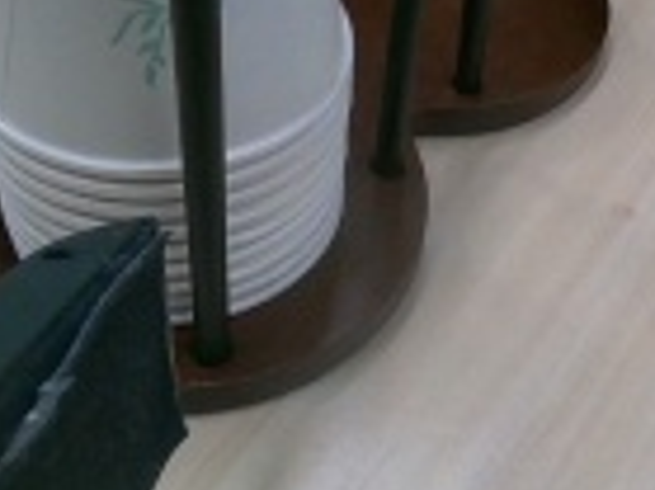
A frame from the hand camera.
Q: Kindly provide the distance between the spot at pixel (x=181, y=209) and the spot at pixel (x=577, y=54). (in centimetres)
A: Straight line: 13.9 cm.
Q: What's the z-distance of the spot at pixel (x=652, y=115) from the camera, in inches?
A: Close to 10.8 in.
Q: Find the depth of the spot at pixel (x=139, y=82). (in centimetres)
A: It's 16.7 cm away.
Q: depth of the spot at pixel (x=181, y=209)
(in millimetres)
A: Its depth is about 186 mm.
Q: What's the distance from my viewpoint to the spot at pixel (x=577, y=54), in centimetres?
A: That's 27.6 cm.
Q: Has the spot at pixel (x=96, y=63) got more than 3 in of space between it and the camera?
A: yep
